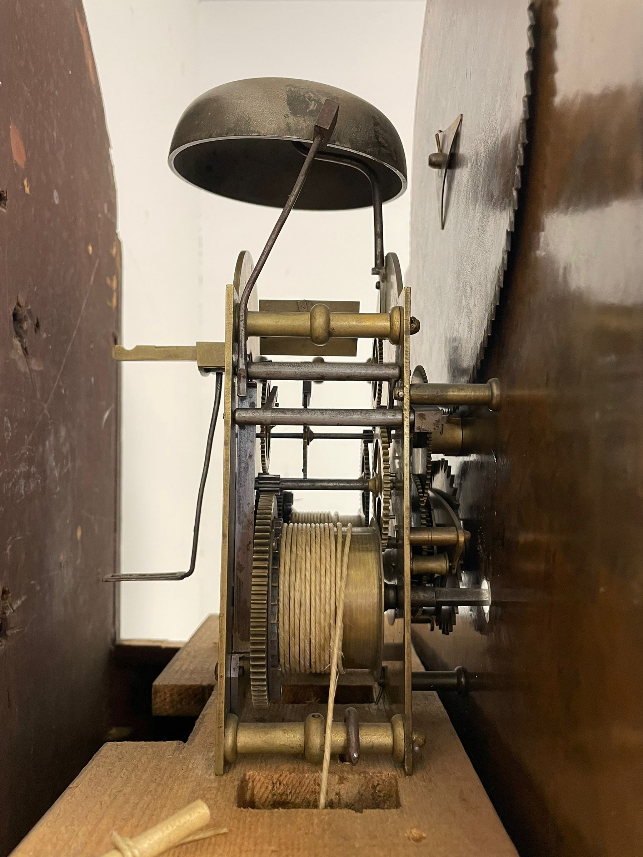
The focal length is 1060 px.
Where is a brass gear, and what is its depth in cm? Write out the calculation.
Location: (260, 596)
Edges: (255, 706), (264, 494)
Apparent size = √((264 - 255)² + (706 - 494)²) = 212 px
Actual size ≈ 7.5 cm
Depth = focal length · actual size / apparent size = 1060 · 7.5 / 212 = 37.5 cm
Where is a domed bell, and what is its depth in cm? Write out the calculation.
Location: (277, 139)
Edges: (174, 132), (404, 158)
Apparent size = √((404 - 174)² + (158 - 132)²) = 231 px
Actual size ≈ 9.1 cm
Depth = focal length · actual size / apparent size = 1060 · 9.1 / 231 = 41.8 cm
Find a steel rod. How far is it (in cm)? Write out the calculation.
Location: (199, 506)
Edges: (158, 579), (221, 372)
Apparent size = √((221 - 158)² + (579 - 372)²) = 216 px
Actual size ≈ 8.8 cm
Depth = focal length · actual size / apparent size = 1060 · 8.8 / 216 = 43.2 cm
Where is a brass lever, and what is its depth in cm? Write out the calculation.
Location: (177, 354)
Edges: (113, 352), (225, 355)
Apparent size = √((225 - 113)² + (355 - 352)²) = 112 px
Actual size ≈ 4.2 cm
Depth = focal length · actual size / apparent size = 1060 · 4.2 / 112 = 39.8 cm
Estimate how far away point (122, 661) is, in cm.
55.0
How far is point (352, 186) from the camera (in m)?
0.51
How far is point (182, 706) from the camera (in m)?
0.45
